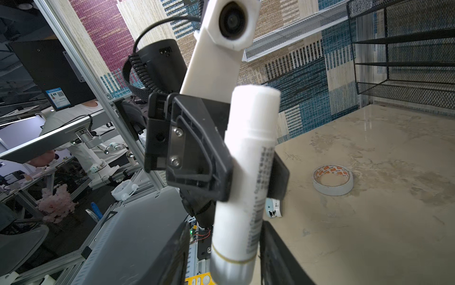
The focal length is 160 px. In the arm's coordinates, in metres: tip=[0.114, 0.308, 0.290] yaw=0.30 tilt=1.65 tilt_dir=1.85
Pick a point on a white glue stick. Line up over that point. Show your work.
White glue stick: pixel (250, 137)
Going straight down, the gripper lands at: (223, 232)
Error right in the picture ≈ 0.031 m
Error up in the picture ≈ -0.004 m
Picture right, in the arm's axes = (cos(yaw), sin(yaw)) = (cos(0.30), sin(0.30)) = (0.955, 0.296)
Picture up, in the arm's axes = (-sin(yaw), cos(yaw)) = (-0.296, 0.955)
Move = error right * picture right + error up * picture up = 0.031 * (0.955, 0.296) + (-0.004) * (-0.296, 0.955) = (0.031, 0.005) m
Goal = tip + move = (0.114, 0.308) + (0.031, 0.005) = (0.145, 0.313) m
Distance to move = sqrt(0.031^2 + 0.005^2) = 0.031 m
Lined up before the move (within 0.02 m)? 0.031 >= 0.02, so no
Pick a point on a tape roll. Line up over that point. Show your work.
Tape roll: pixel (338, 190)
Going straight down, the gripper lands at: (223, 232)
Error right in the picture ≈ 0.202 m
Error up in the picture ≈ 0.248 m
Picture right, in the arm's axes = (cos(yaw), sin(yaw)) = (cos(0.30), sin(0.30)) = (0.955, 0.296)
Picture up, in the arm's axes = (-sin(yaw), cos(yaw)) = (-0.296, 0.955)
Move = error right * picture right + error up * picture up = 0.202 * (0.955, 0.296) + 0.248 * (-0.296, 0.955) = (0.120, 0.297) m
Goal = tip + move = (0.114, 0.308) + (0.120, 0.297) = (0.234, 0.605) m
Distance to move = sqrt(0.120^2 + 0.297^2) = 0.320 m
Lined up before the move (within 0.02 m)? 0.320 >= 0.02, so no
